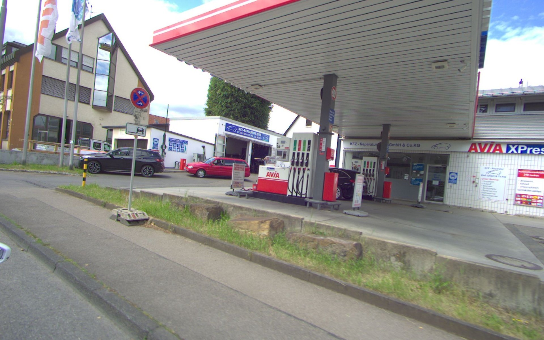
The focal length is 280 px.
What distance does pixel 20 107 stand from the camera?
21962 mm

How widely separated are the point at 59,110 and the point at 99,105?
240 inches

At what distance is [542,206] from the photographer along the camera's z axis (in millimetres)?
13696

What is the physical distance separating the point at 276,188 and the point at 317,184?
142 centimetres

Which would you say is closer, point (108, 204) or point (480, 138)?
point (108, 204)

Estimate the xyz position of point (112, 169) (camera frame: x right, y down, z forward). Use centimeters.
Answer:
(-880, -43, 1530)

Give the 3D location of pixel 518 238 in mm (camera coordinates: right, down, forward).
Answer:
(6171, 1469, 7044)

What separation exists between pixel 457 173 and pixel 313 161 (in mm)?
11590

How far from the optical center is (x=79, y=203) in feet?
23.3

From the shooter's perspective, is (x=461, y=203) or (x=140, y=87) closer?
(x=140, y=87)

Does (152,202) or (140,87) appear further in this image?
(152,202)

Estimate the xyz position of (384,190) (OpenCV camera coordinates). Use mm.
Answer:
(5726, 629, 14325)

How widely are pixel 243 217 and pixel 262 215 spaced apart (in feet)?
1.17

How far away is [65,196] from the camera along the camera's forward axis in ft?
25.8

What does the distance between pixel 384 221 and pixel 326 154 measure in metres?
2.46

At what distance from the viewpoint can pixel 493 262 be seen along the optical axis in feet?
14.9

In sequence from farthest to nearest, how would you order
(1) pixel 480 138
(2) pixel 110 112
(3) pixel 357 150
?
(2) pixel 110 112
(3) pixel 357 150
(1) pixel 480 138

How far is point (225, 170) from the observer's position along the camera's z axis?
19.3 metres

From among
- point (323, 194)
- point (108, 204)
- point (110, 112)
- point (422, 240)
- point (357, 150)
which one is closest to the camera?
point (422, 240)

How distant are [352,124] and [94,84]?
2430 centimetres

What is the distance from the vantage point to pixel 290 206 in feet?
27.0

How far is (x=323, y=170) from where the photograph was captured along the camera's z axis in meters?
8.40

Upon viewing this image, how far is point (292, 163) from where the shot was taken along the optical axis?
348 inches
